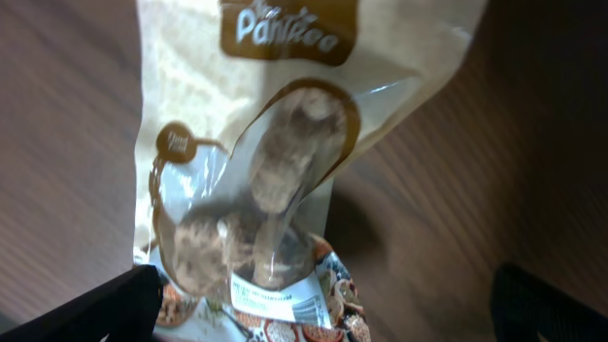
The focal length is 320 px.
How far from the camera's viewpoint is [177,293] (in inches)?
7.46

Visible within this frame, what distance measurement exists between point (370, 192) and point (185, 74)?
0.400 feet

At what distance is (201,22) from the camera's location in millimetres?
154

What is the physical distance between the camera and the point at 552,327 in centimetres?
6.6

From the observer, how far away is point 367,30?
0.131 m

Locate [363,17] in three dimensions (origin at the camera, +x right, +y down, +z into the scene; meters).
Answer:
(0.025, -0.063, 0.129)

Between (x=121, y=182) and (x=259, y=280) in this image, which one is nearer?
(x=259, y=280)

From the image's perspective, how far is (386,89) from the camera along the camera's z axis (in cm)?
13.1

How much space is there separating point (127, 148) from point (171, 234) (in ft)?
0.185

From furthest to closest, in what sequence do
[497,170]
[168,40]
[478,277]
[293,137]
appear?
[478,277], [497,170], [168,40], [293,137]

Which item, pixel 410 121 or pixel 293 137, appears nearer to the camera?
pixel 293 137

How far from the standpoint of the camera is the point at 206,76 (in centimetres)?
16.4

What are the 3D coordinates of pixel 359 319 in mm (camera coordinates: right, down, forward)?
(28, 75, 159)

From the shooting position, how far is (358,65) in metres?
0.134

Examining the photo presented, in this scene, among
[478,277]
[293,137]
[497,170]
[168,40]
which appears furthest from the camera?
[478,277]

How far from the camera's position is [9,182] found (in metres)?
0.192

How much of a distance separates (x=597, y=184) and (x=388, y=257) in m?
0.129

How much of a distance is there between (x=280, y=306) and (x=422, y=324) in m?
0.124

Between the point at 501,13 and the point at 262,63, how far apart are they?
0.400ft

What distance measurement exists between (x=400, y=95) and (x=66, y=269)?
238mm

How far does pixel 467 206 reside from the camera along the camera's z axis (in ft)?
0.618

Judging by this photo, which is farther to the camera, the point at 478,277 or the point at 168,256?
the point at 478,277

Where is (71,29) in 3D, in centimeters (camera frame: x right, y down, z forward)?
(-12.1, -7.4, 16.4)
